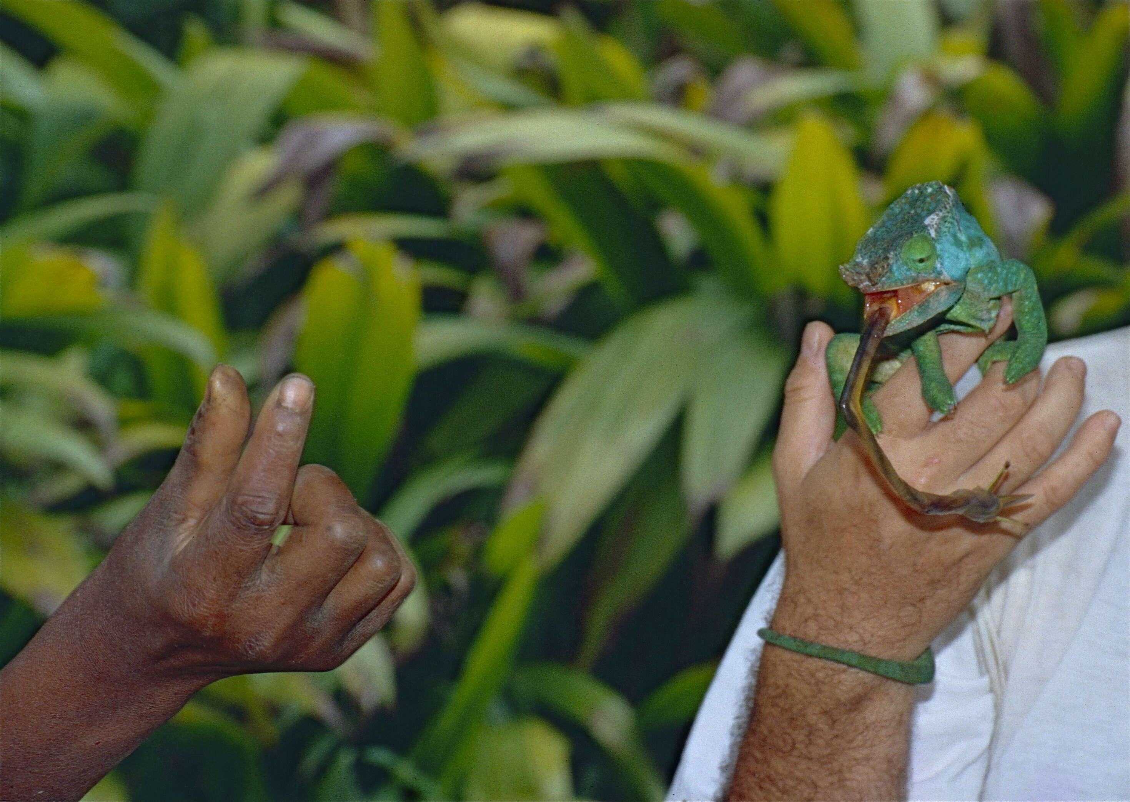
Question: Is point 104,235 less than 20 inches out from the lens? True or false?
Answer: False.

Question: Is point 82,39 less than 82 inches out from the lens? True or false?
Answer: True.

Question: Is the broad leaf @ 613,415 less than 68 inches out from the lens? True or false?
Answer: True.

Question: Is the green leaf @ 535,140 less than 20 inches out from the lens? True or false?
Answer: False.

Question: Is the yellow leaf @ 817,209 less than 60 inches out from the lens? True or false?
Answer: True.

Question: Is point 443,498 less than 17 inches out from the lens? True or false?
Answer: False.

